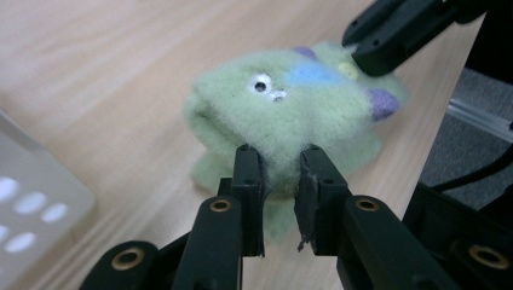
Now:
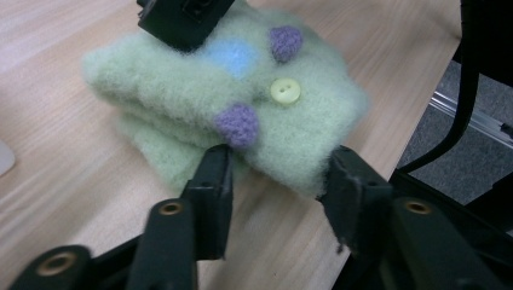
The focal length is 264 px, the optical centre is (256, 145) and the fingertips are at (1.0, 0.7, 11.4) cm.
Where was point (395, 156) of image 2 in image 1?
[418, 168]
